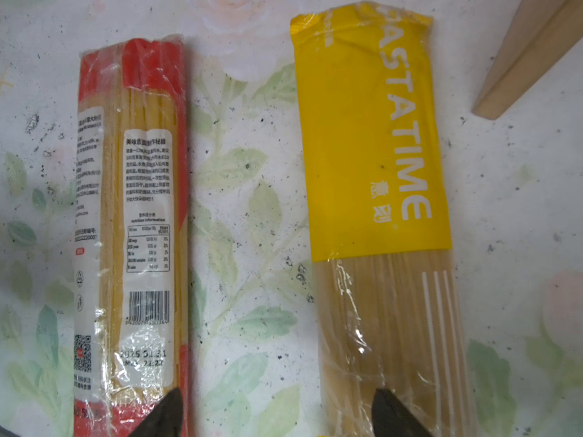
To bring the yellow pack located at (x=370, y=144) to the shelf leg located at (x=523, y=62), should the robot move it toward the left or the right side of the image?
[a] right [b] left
a
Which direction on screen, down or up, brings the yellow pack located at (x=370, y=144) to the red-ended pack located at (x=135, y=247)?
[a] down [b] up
a
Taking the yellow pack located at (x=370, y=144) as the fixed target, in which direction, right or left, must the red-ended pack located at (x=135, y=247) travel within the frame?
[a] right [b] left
a
